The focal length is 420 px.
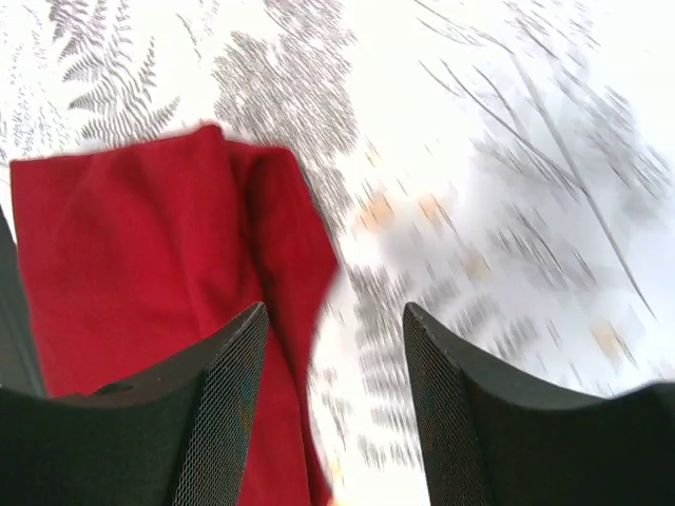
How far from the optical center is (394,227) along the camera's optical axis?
0.20 m

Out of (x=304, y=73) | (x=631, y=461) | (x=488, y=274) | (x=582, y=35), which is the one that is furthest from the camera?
(x=304, y=73)

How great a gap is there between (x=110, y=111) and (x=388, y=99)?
0.19 m

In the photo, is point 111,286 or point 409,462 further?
point 111,286

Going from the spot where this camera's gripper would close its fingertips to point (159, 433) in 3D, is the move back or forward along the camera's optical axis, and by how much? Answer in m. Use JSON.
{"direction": "back", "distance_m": 0.089}

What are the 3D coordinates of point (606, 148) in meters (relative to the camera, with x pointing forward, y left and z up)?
(0.152, -0.100, 0.041)

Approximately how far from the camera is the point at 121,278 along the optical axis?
24.7 cm

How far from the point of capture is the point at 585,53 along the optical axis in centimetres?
15.0

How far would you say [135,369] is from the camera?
0.26m

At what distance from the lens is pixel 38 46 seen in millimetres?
288

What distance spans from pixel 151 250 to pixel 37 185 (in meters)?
0.10

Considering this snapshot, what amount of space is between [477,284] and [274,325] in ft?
0.35

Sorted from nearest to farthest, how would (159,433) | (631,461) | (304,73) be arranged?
(631,461) → (159,433) → (304,73)

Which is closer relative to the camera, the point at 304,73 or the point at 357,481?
the point at 304,73

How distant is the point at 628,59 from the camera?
14.5 centimetres

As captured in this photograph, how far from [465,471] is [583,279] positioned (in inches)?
4.75

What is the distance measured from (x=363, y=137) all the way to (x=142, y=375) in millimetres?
146

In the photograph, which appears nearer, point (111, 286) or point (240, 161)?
point (240, 161)

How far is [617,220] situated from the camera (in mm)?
155

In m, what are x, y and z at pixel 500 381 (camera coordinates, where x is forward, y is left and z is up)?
(0.079, -0.031, -0.024)

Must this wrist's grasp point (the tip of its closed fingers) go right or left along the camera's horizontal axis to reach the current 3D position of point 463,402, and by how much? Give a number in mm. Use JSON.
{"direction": "right", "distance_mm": 24}

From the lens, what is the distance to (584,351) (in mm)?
169

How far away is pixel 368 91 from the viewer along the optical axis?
18.8 cm

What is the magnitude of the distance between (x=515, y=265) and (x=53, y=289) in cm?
28.1

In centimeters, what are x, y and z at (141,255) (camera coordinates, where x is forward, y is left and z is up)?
(23.7, 11.3, 0.1)

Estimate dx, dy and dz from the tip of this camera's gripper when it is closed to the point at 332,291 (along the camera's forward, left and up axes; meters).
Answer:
(0.069, 0.001, 0.001)

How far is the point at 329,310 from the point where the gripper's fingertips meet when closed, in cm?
7.3
